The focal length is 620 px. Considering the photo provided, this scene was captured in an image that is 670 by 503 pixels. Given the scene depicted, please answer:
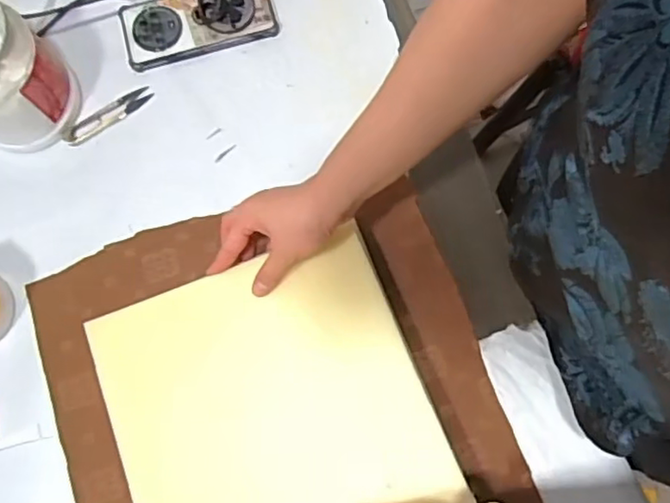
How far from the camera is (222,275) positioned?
598 millimetres

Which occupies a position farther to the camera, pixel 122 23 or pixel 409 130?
pixel 122 23

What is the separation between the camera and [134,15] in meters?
0.720

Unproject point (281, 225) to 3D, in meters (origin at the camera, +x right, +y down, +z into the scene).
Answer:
(-0.046, -0.023, 0.537)

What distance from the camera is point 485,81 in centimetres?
42.6

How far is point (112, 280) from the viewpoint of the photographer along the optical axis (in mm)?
652

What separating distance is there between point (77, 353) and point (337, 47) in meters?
0.434

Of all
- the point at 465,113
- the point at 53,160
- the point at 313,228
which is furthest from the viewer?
the point at 53,160

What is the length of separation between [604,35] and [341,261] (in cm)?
38.0

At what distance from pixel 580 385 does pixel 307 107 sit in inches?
15.64

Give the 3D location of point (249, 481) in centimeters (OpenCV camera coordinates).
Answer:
(-7.4, 19.9, 55.2)

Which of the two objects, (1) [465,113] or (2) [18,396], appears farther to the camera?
(2) [18,396]

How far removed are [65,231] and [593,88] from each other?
1.889 ft

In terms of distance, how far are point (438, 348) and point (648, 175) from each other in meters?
0.414

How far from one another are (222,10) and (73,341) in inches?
15.65

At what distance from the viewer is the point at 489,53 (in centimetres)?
41.0

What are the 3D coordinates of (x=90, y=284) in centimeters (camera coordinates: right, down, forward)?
(-25.5, 3.4, 65.3)

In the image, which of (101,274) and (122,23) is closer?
(101,274)

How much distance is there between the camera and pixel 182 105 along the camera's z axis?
69.8cm

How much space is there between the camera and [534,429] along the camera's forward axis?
24.40 inches

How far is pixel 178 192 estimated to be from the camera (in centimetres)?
67.0

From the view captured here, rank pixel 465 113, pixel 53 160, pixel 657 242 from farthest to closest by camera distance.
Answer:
pixel 53 160 → pixel 465 113 → pixel 657 242

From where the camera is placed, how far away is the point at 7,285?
0.661m
